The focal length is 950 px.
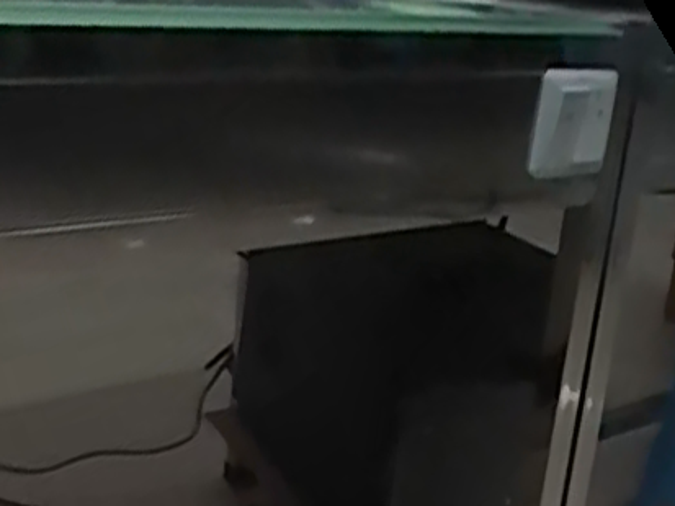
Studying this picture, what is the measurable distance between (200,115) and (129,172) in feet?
0.345

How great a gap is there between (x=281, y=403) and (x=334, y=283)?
275mm

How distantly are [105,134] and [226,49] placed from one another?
0.147 m

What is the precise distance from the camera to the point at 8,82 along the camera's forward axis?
62.1 centimetres

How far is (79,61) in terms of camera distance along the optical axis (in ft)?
2.341

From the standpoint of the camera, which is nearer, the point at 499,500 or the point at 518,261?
the point at 518,261

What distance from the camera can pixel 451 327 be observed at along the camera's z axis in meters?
0.995

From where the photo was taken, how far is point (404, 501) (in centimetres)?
106.2

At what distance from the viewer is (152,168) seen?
1.096 meters

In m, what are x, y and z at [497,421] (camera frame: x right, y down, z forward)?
(0.180, 0.190, 1.076)

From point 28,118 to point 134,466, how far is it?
2.703ft

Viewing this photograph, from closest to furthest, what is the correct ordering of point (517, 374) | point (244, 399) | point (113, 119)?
1. point (113, 119)
2. point (517, 374)
3. point (244, 399)

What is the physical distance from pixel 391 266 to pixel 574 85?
12.32 inches

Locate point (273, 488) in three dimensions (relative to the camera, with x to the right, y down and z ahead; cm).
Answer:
(-9.3, 34.3, 138.5)

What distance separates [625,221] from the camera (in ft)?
2.878

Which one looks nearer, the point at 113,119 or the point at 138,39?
the point at 138,39

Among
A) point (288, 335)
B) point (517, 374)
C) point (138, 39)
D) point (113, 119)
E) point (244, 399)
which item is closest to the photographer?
point (138, 39)

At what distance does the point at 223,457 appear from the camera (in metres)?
1.490

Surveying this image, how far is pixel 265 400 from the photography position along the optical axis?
1399 millimetres

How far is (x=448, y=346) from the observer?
1002 mm

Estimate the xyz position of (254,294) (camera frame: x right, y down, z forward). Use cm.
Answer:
(-12.0, 6.0, 137.4)

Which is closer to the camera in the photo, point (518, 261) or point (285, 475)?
point (518, 261)

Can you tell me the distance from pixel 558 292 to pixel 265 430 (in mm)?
584
